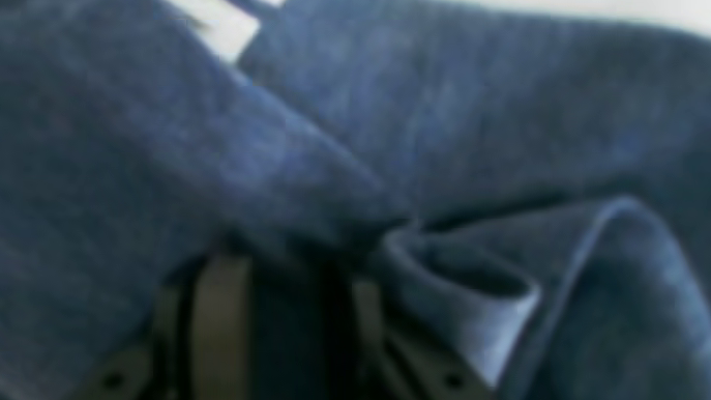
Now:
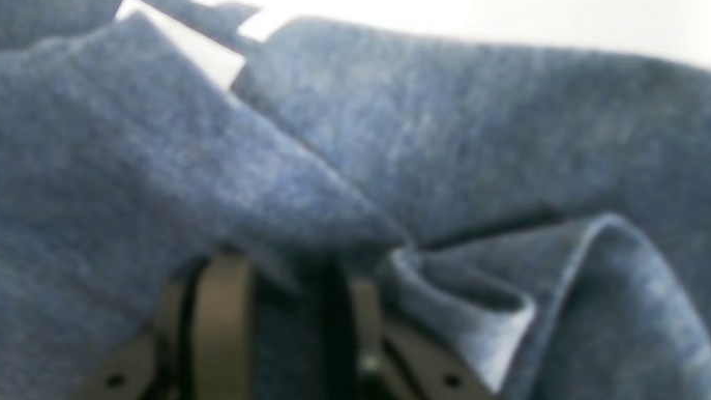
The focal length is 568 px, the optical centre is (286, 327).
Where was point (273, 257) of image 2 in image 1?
[278, 240]
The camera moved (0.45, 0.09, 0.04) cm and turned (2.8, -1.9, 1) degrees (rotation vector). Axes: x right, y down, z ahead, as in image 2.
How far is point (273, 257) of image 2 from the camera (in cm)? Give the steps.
Same point in image 1: (278, 240)
Lens distortion: small
With the camera's turn undone = (278, 240) rotated by (-2.8, 1.9, -1) degrees = (296, 268)
Disparity in x = 296 - 273 = 23 px
Pixels from centre = 296 - 286 = 10 px
Depth = (focal length * move right - pixels from centre * move ahead) / disparity = (568 * 0.45 - 10 * 0.04) / 23 = (255.6 - 0.4) / 23 = 255.2 / 23 = 11.1 cm
